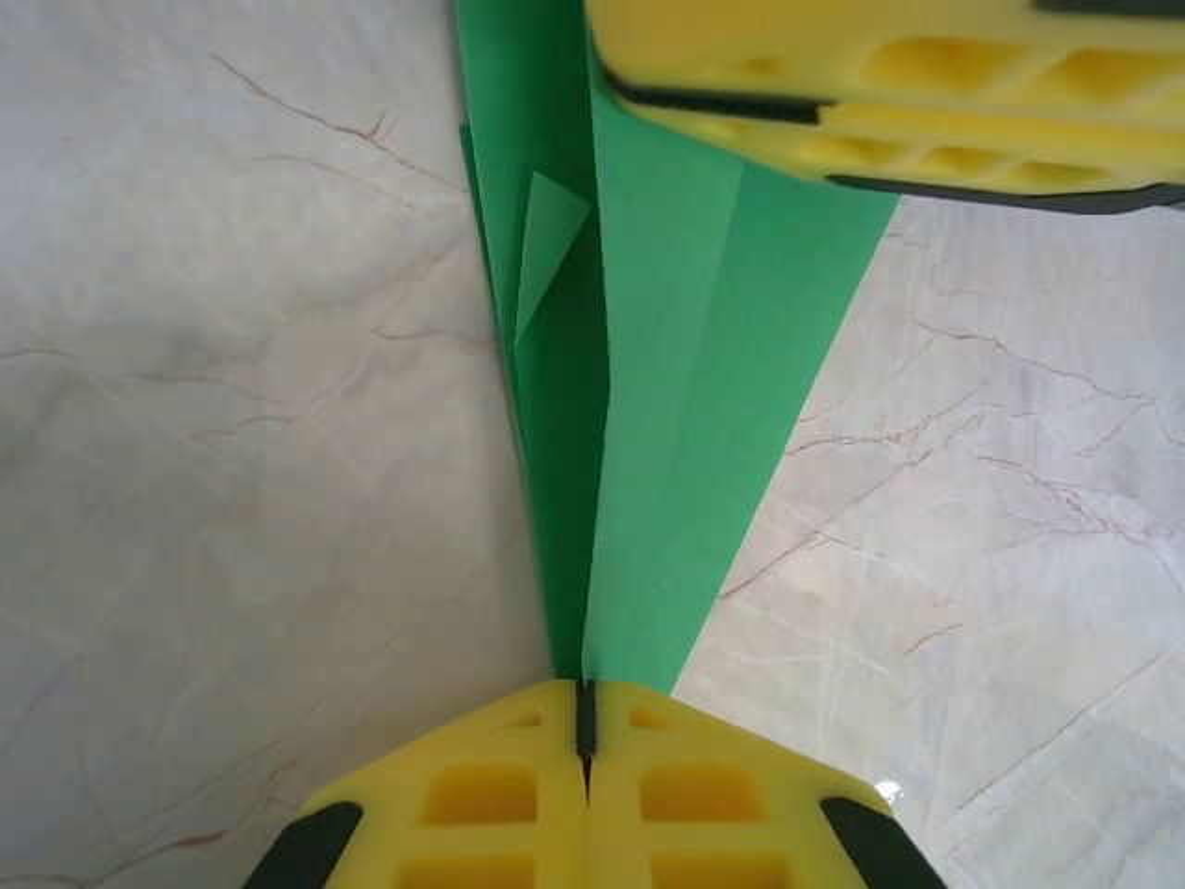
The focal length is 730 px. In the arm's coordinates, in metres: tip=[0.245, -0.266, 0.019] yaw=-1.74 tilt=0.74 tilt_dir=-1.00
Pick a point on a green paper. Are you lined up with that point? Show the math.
Green paper: pixel (648, 462)
Spot straight below the gripper: (570, 712)
Offset right in the picture ≈ 0.010 m
Offset up in the picture ≈ 0.033 m
Picture right, in the arm's axes = (cos(yaw), sin(yaw)) = (cos(-1.74), sin(-1.74)) = (-0.168, -0.986)
Picture up, in the arm's axes = (-sin(yaw), cos(yaw)) = (0.986, -0.168)
Move = offset right × picture right + offset up × picture up = 0.010 × (-0.168, -0.986) + 0.033 × (0.986, -0.168) = (0.031, -0.015) m
Target = tip + move = (0.245, -0.266) + (0.031, -0.015) = (0.276, -0.281) m
Distance to move = √(0.031² + (-0.015)²) = 0.034 m
Lined up (within 0.02 m)? 0.034 ≥ 0.02, so no
